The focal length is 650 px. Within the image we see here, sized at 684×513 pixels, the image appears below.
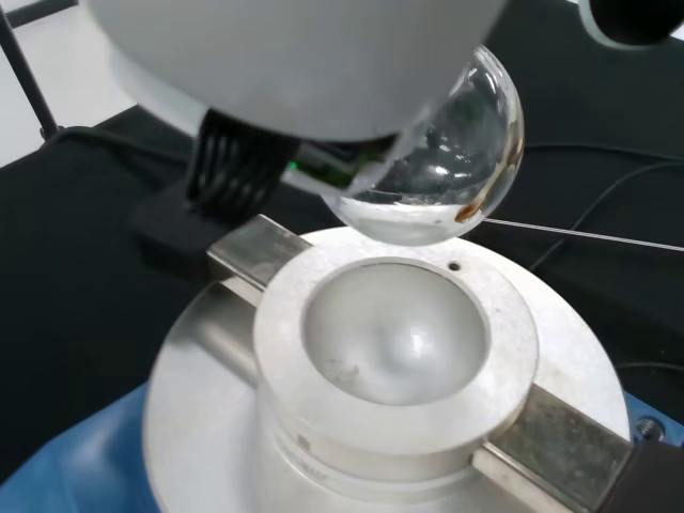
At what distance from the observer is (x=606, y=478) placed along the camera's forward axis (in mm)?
154

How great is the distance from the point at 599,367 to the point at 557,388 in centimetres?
1.7

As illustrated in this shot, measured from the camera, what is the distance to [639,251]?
1.236 ft

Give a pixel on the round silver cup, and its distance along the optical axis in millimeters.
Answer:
(395, 331), 200 millimeters

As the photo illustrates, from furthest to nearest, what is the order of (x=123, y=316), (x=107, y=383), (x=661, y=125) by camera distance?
1. (x=661, y=125)
2. (x=123, y=316)
3. (x=107, y=383)

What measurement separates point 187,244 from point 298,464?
0.075 meters

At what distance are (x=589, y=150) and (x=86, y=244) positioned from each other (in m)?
0.329

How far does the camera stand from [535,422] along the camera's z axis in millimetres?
165

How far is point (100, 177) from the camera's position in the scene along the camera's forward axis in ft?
1.344

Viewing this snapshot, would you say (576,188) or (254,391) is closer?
(254,391)

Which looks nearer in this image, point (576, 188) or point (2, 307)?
point (2, 307)

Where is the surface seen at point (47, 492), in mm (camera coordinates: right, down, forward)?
(-91, 72, 201)

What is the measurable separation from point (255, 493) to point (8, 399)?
0.177 metres

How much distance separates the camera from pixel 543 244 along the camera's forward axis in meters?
0.380

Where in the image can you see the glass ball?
(444, 159)

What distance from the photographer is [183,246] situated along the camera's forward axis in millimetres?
203

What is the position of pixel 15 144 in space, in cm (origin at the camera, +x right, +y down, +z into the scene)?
(-81.8, -28.1, 163.9)

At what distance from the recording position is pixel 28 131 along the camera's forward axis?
168.2cm

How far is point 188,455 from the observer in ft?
0.590
